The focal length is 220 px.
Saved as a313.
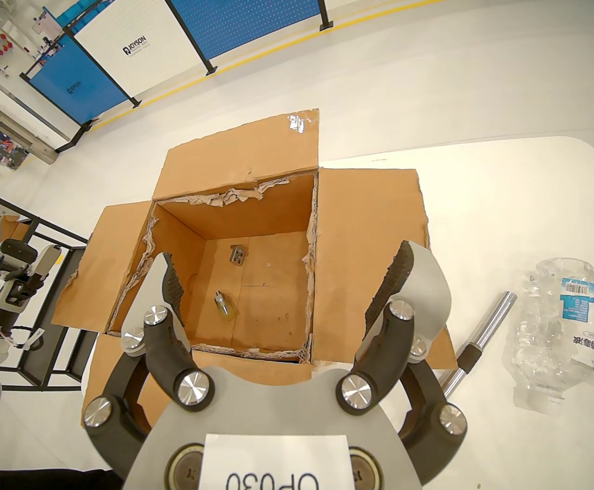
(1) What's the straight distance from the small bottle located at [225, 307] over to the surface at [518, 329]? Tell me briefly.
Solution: Roughly 44.7 cm.
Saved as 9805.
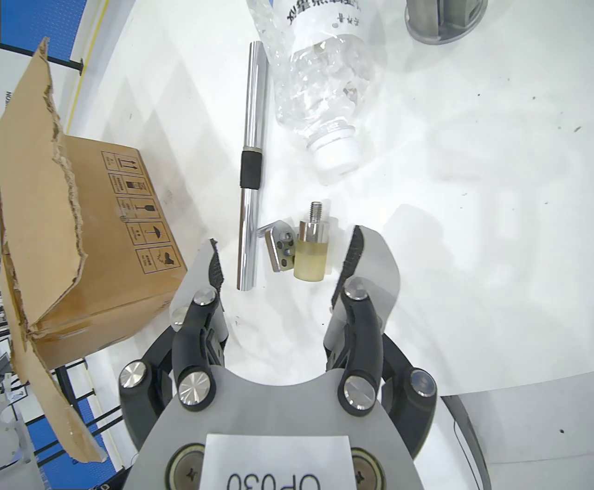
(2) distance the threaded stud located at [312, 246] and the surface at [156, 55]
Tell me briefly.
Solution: Best guess: 33.7 cm.
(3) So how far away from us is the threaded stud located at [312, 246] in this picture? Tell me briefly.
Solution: Roughly 16.8 cm.
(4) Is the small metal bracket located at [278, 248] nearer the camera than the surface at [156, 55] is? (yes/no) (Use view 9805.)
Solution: Yes
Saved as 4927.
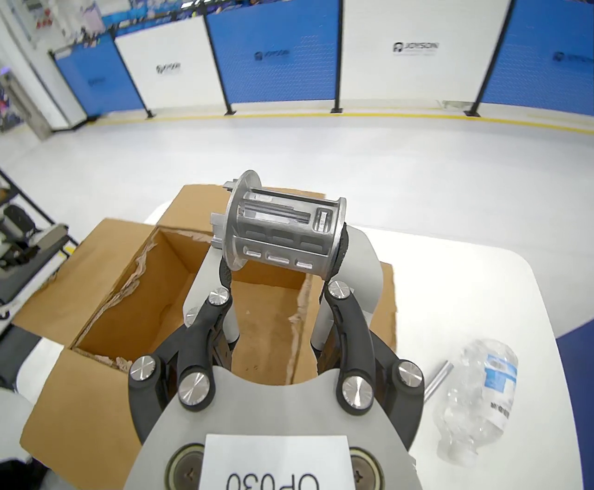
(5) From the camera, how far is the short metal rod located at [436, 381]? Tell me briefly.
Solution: 33.3 cm from the camera.
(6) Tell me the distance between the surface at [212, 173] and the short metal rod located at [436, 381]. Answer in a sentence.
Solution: The distance is about 207.6 cm.
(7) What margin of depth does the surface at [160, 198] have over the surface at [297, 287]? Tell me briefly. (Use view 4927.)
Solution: About 139.2 cm further away.
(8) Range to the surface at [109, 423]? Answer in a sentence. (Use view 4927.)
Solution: It's roughly 22.6 cm from the lens.
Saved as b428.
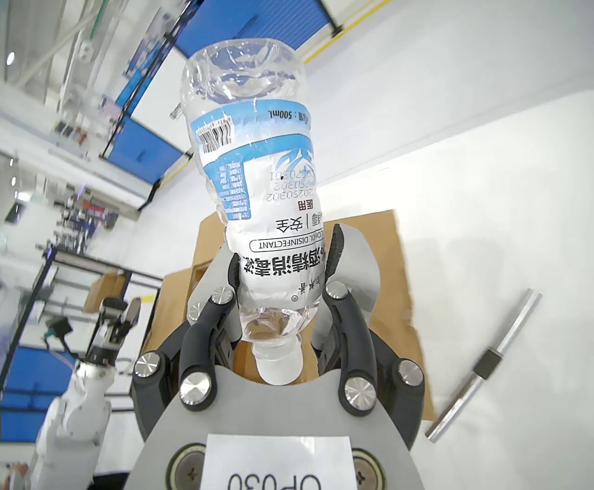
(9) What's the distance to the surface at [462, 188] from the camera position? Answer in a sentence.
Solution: It's about 34.8 cm away.
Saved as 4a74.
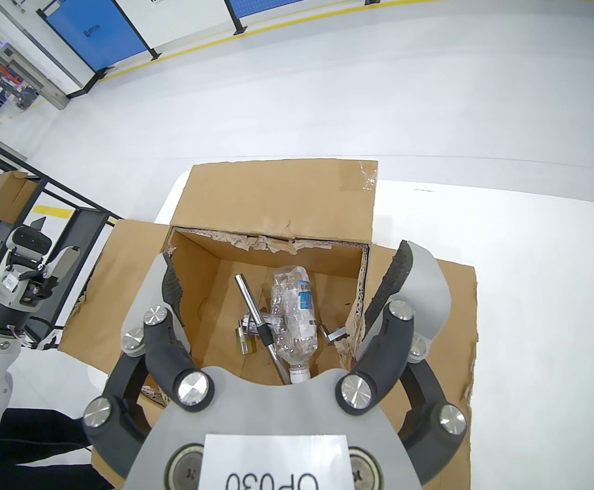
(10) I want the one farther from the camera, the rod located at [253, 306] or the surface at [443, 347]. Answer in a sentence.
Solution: I'd go with the rod located at [253, 306].
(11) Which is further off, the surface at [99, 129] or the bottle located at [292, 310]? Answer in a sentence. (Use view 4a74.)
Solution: The surface at [99, 129] is deeper.
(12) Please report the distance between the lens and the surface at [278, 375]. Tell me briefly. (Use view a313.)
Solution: About 21.5 cm.
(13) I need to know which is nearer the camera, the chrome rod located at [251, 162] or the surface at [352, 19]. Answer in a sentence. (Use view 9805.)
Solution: The surface at [352, 19] is the nearer one.
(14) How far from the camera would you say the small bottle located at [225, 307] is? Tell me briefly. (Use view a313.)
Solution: Close to 41.0 cm.
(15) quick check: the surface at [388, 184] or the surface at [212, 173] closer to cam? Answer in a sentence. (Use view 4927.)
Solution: The nearer one is the surface at [388, 184].
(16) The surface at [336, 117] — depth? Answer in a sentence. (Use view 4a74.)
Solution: It's about 143.2 cm away.
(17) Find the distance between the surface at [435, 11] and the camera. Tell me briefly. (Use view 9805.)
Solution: Depth: 10.7 cm.
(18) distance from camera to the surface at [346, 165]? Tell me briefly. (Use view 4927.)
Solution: Somewhere near 187.3 cm.
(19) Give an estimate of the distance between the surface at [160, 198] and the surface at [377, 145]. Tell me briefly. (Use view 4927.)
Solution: Roughly 199.6 cm.
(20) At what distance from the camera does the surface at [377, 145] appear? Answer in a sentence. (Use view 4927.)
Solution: It's 203.2 cm away.
